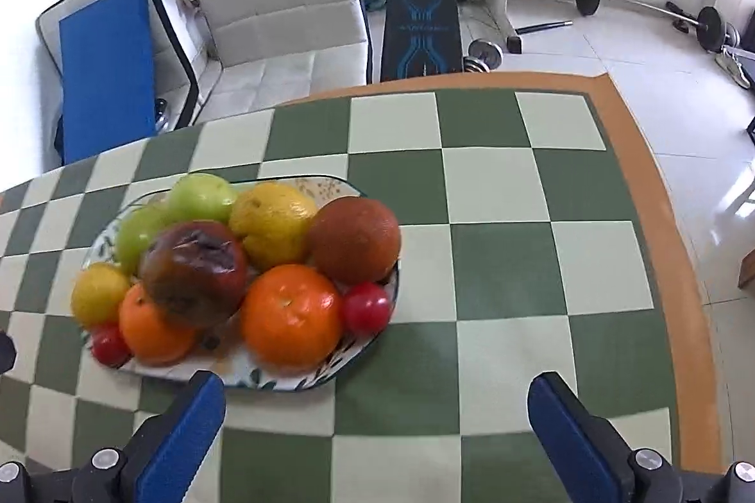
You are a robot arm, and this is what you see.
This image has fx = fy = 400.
Tell me if the red cherry tomato near (365, 305) would slide into a 1.4 centimetres opening without touching the sides. Answer yes or no.

no

Quick one: depth of the red cherry tomato near (365, 305)? Roughly is fine.

22 centimetres

Estimate how far from the lens the patterned plate near (222, 355) is. Roughly is fine.

26 centimetres

